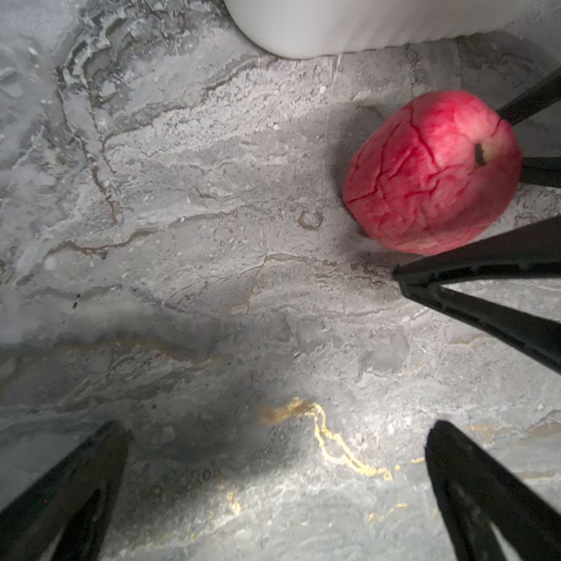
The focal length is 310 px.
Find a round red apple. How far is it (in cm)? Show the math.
Location: (434, 172)
Endpoints: (385, 122), (484, 228)
Apparent span = sqrt((484 - 385)^2 + (228 - 122)^2) = 145 px
Real span ≈ 6.2 cm
Distance = focal length * real span / apparent span = 310 * 6.2 / 145 = 13.3 cm
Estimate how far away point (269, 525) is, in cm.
13.8
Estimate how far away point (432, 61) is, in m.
0.215
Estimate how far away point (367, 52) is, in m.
0.202
